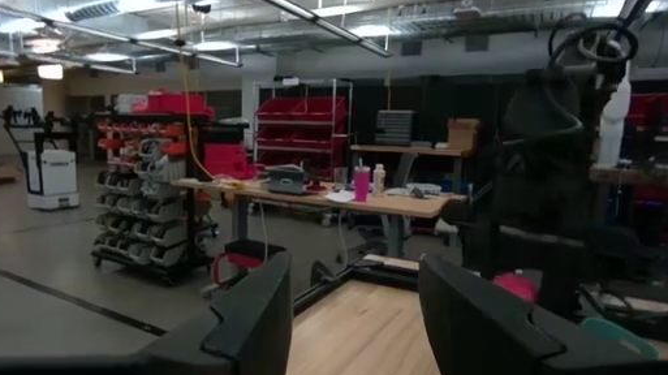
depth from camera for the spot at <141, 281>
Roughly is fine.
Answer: around 3.1 meters
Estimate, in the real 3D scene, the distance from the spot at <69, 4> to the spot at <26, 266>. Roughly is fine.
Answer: around 3.2 meters
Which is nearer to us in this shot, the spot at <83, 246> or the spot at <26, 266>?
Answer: the spot at <26, 266>
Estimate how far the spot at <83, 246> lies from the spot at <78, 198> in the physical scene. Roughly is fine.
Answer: around 1.9 meters
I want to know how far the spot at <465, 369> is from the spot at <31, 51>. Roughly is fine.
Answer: around 6.9 meters
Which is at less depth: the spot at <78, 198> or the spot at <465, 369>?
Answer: the spot at <465, 369>
